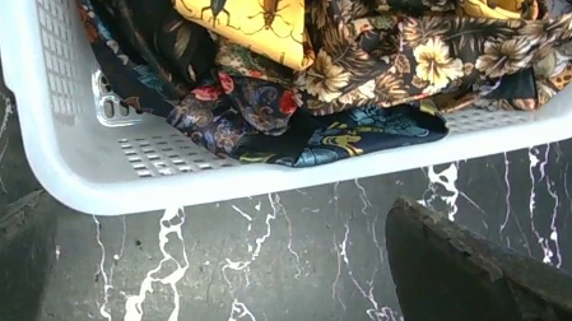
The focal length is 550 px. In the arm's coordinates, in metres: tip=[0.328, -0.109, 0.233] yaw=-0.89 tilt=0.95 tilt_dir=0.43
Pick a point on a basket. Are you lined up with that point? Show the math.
Basket: at (116, 163)
Spot straight below the gripper: (142, 185)
Error right in the image ≈ -0.008 m
Error up in the image ≈ 0.011 m
Image right, in the arm's axes = (cos(yaw), sin(yaw)) = (cos(-0.89), sin(-0.89)) = (0.629, -0.777)
Image up, in the arm's axes = (-sin(yaw), cos(yaw)) = (0.777, 0.629)
Move = error right * image right + error up * image up = -0.008 * (0.629, -0.777) + 0.011 * (0.777, 0.629) = (0.004, 0.013) m
Target = tip + move = (0.328, -0.109) + (0.004, 0.013) = (0.332, -0.096) m
Distance to move = sqrt(0.004^2 + 0.013^2) = 0.014 m
Lined up (within 0.02 m)? 0.014 < 0.02, so yes
